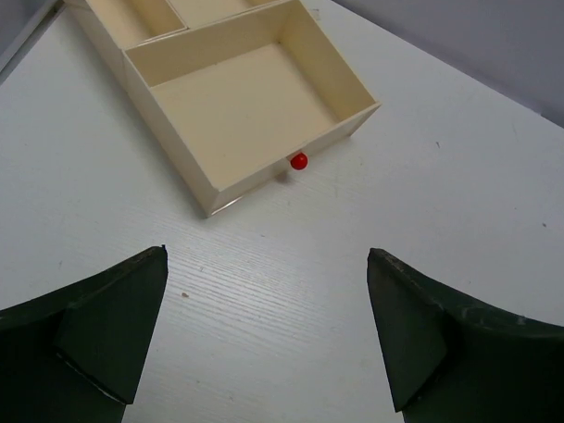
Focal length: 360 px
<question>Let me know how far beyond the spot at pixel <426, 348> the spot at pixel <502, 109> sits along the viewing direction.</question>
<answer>Around 0.517 m, I think.</answer>
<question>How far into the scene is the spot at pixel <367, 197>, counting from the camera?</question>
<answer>Roughly 0.457 m from the viewpoint.</answer>
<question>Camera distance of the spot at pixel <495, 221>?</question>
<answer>About 0.514 m.</answer>
